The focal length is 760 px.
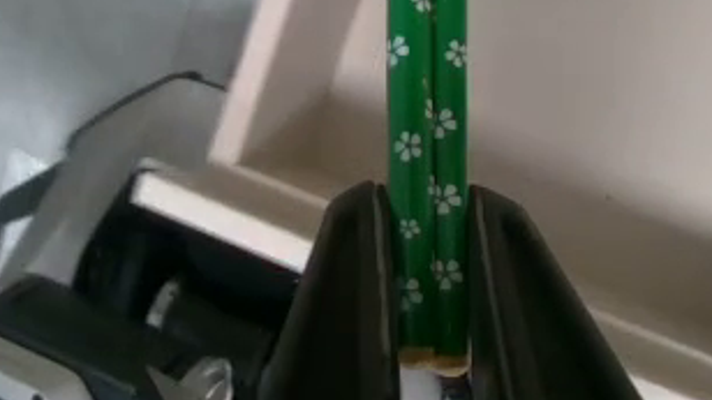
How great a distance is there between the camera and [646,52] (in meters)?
0.511

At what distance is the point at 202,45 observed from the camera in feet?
3.119

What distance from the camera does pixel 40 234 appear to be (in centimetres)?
78.0

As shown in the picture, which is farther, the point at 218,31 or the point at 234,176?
the point at 218,31

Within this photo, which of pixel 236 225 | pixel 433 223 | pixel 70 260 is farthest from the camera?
pixel 70 260

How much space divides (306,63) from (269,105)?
0.154ft

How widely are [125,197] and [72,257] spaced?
0.080m

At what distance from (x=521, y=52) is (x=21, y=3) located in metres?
0.767

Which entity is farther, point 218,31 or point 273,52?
point 218,31

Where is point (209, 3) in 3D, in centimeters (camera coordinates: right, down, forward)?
(-18.0, -24.1, 93.8)

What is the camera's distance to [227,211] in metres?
0.412

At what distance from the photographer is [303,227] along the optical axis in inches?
16.42

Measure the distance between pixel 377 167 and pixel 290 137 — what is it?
2.86 inches

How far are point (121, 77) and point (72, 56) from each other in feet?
0.261

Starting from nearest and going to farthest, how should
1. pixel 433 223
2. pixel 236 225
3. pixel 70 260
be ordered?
pixel 433 223
pixel 236 225
pixel 70 260

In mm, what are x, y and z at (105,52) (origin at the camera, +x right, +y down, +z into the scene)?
(-329, -194, 1002)

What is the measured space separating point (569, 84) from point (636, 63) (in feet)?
0.151

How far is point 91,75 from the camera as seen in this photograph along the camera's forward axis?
3.342 ft

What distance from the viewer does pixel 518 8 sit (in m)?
0.530

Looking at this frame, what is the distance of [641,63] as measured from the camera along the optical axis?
1.679ft

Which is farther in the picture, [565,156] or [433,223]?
[565,156]

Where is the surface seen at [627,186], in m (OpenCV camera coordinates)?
(0.188, -0.010, 0.521)

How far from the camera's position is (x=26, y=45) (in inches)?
40.98
